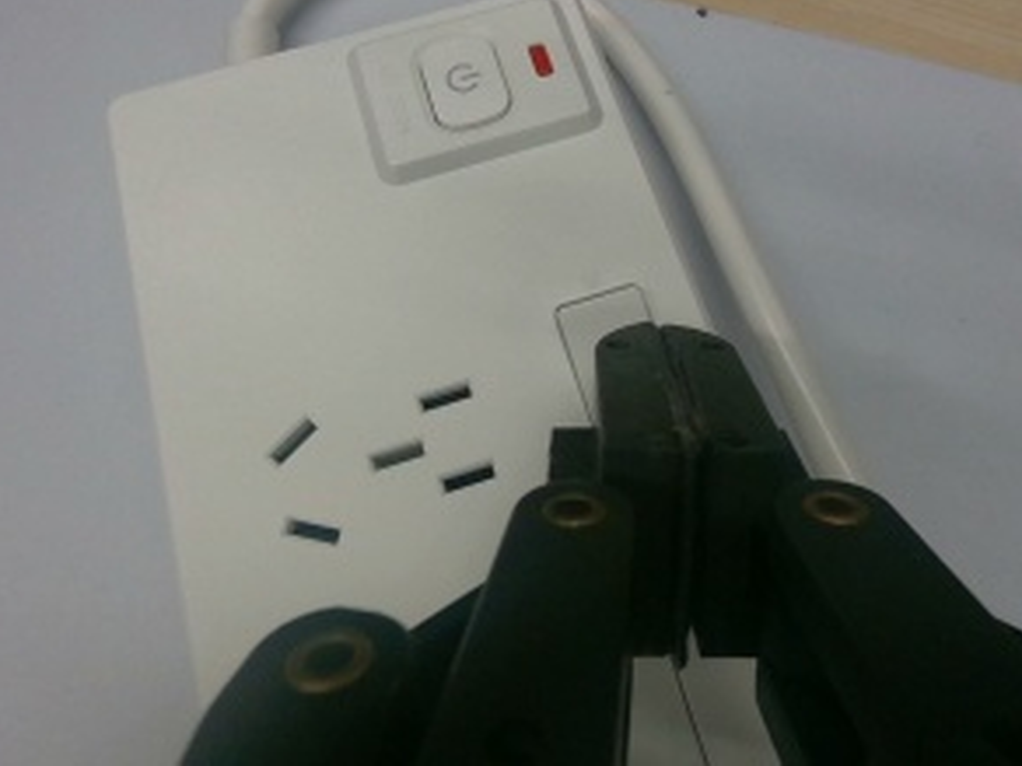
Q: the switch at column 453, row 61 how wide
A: ~1.2 centimetres.
